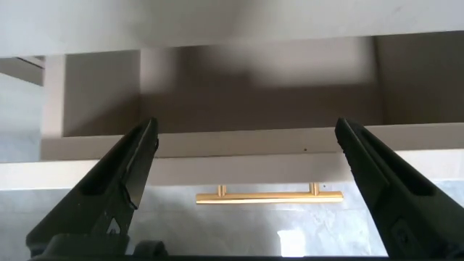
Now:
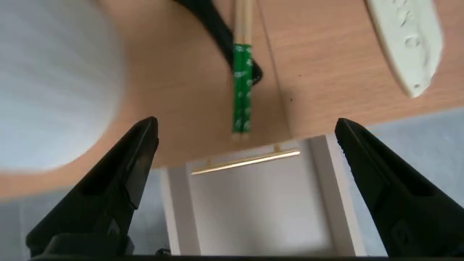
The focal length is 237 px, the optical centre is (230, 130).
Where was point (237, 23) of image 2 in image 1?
out of view
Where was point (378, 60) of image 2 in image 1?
out of view
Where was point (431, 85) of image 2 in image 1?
out of view
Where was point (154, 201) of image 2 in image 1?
hidden
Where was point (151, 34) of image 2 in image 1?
out of view
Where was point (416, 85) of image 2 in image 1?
out of view
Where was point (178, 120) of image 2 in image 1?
out of view
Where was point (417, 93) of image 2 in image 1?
out of view
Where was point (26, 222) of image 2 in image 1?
out of view
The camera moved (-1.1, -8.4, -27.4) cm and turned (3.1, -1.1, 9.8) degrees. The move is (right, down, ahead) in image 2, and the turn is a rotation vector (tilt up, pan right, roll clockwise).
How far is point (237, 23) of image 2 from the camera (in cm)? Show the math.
Match in image 1: out of view, so can't triangulate
Estimated depth: about 21.2 cm
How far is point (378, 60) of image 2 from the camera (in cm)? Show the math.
Match in image 1: out of view, so can't triangulate
Estimated depth: about 19.4 cm
